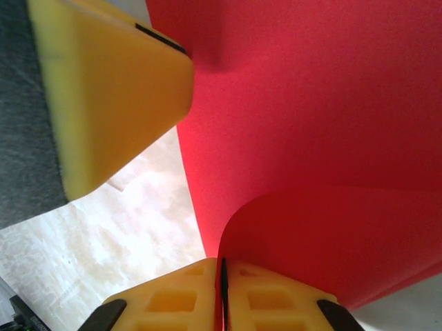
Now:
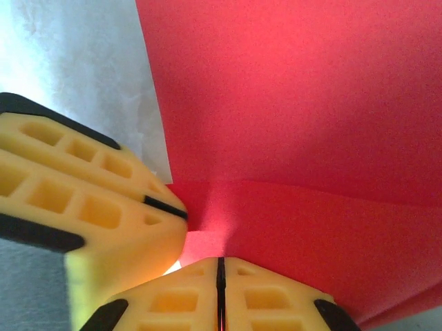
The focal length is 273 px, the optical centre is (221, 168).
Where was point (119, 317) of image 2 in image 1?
on the gripper
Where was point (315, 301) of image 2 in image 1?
on the gripper
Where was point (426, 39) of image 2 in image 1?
out of view
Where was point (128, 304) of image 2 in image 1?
on the gripper
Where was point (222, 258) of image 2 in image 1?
on the gripper
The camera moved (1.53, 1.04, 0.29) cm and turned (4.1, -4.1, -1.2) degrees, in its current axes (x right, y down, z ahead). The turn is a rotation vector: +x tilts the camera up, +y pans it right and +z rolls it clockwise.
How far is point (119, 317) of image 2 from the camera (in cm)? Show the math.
Same point in image 1: it moves with the camera, so can't triangulate
Depth by eye ≈ 5.7 cm
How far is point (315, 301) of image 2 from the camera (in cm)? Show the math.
Same point in image 1: it moves with the camera, so can't triangulate
Depth by eye ≈ 6.2 cm
